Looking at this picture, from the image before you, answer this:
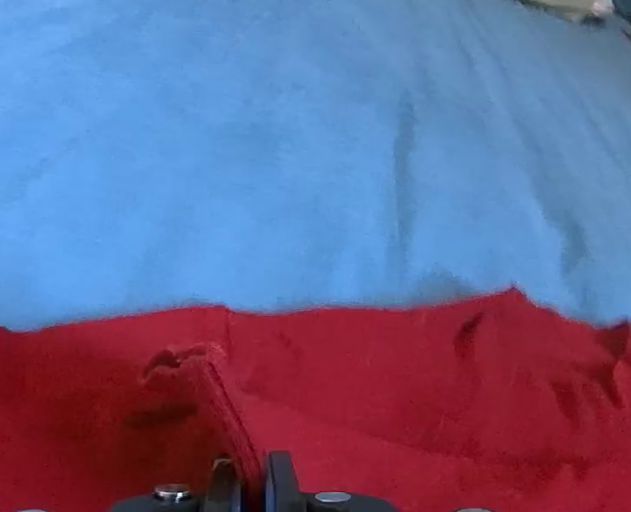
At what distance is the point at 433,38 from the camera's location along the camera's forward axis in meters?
0.64

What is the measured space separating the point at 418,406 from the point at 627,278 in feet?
0.69

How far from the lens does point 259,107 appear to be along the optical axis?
0.41 m

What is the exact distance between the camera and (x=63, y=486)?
181 millimetres

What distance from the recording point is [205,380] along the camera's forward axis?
0.15 metres

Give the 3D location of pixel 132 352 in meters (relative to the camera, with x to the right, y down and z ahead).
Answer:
(-0.067, 0.035, 0.231)

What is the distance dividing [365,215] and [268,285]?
8.7 centimetres

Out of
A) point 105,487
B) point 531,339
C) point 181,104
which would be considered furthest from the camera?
point 181,104

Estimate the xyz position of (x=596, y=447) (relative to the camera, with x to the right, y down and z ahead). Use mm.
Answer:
(123, 79, 254)

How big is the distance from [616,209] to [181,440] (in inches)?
14.83

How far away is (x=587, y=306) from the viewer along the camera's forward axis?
340 mm

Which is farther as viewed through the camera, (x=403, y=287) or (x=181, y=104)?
(x=181, y=104)

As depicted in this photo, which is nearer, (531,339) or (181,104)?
(531,339)

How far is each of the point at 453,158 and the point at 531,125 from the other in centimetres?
13.7

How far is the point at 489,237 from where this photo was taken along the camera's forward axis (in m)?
0.36

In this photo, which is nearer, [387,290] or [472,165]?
[387,290]

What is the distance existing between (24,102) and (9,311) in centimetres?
17.4

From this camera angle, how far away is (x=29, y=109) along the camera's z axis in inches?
13.68

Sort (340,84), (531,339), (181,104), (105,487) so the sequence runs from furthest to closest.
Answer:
1. (340,84)
2. (181,104)
3. (531,339)
4. (105,487)

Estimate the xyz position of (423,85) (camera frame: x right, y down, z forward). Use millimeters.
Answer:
(90, -142, 524)

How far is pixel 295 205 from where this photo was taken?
33.8 centimetres

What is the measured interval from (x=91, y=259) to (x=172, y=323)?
5.1 cm

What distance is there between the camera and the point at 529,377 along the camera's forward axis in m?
0.28
